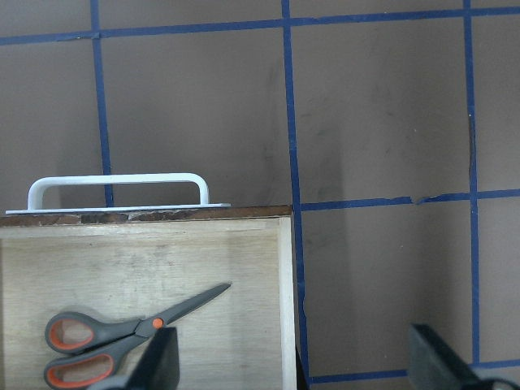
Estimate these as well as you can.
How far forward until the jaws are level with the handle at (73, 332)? 0.214m
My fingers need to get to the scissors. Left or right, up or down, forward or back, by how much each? left 0.176m; down 0.112m; forward 0.207m
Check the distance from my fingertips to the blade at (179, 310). 0.249m
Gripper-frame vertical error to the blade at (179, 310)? down 0.079m
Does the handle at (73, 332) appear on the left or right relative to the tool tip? left
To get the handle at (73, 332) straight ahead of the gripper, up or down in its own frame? down
